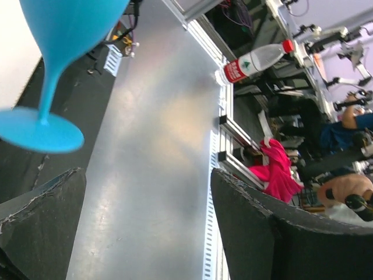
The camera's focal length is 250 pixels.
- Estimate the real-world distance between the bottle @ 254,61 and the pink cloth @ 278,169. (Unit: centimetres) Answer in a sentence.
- As the crow flies, the bottle @ 254,61 to the pink cloth @ 278,169 is 36.3 cm.
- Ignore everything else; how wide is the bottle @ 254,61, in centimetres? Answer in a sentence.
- The bottle @ 254,61 measures 6.9 cm across.
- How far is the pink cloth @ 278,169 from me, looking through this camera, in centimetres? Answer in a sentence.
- The distance between the lens and the pink cloth @ 278,169 is 84.1 cm.
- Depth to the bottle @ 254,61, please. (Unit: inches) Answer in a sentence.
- The z-distance from the camera to the bottle @ 254,61 is 29.4 in.
